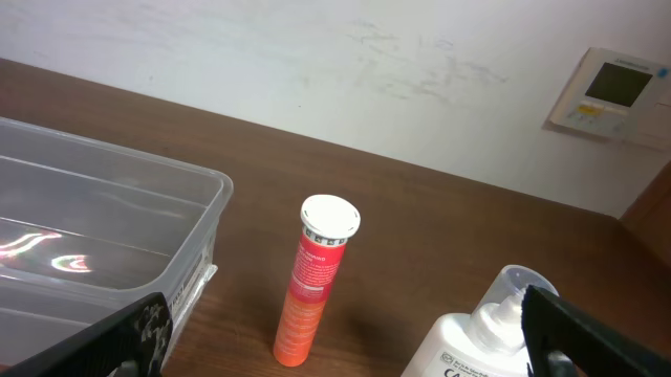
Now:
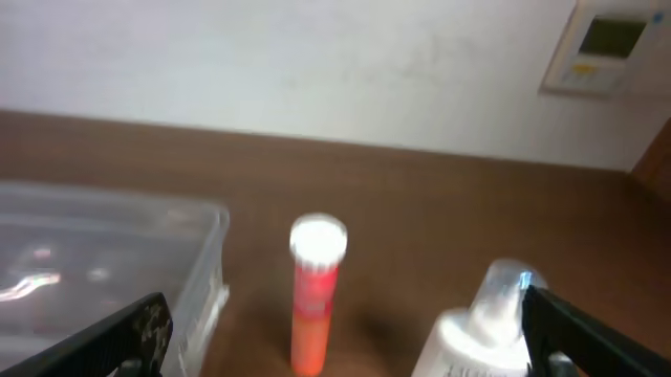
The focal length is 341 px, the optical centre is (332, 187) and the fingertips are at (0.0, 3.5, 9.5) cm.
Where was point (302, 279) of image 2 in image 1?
[306, 253]
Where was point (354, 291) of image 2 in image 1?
[346, 291]
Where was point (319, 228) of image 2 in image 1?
[333, 203]
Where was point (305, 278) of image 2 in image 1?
[311, 251]
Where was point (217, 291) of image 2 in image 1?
[206, 264]
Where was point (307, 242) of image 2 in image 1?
[320, 214]
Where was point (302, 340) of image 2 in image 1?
[292, 324]
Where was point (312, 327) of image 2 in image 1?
[307, 308]
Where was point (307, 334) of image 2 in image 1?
[299, 316]
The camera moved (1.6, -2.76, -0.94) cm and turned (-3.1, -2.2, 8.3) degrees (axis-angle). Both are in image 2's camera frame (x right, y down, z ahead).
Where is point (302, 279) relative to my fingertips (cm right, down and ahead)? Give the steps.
Match in image 1: (306, 253)
Lens distortion: small
Without the rotation = (306, 253) rotated by (3.1, 2.2, -8.3) degrees = (328, 236)
Disparity in y = 236 - 279 = -43 px
Pixels from centre = 236 - 187 = 49 px
Depth = (focal length * move down - pixels from centre * move ahead) / disparity = (341 * (-2.76) - 49 * (-0.94)) / (-43) = (-941.16 - (-46.06)) / (-43) = -895.1 / (-43) = 20.8 cm
Right of the camera = (x - centre x) * depth / focal length = (302 - 332) * 20.8 / 341 = -1.8 cm
Down from the camera = (y - centre y) * depth / focal length = (279 - 187) * 20.8 / 341 = 5.6 cm
From the fingertips = (right, down, depth) - fingertips = (-1.8, 5.6, 20.8) - (0.0, 3.5, 9.5) = (-1.8, 2.1, 11.3) cm
Would closing now pinch that exact spot? no
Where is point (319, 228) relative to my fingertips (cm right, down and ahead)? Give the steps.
Match in image 1: (333, 203)
Lens distortion: small
Without the rotation = (333, 203) rotated by (3.1, 2.2, -8.3) degrees = (347, 183)
Disparity in y = 183 - 228 = -45 px
Pixels from centre = 183 - 187 = -4 px
Depth = (focal length * move down - pixels from centre * move ahead) / disparity = (341 * (-2.76) - (-4) * (-0.94)) / (-45) = (-941.16 - 3.76) / (-45) = -944.92 / (-45) = 21.0 cm
Right of the camera = (x - centre x) * depth / focal length = (319 - 332) * 21.0 / 341 = -0.8 cm
Down from the camera = (y - centre y) * depth / focal length = (228 - 187) * 21.0 / 341 = 2.5 cm
From the fingertips = (right, down, depth) - fingertips = (-0.8, 2.5, 21.0) - (0.0, 3.5, 9.5) = (-0.8, -1.0, 11.5) cm
Would closing now pinch that exact spot? no
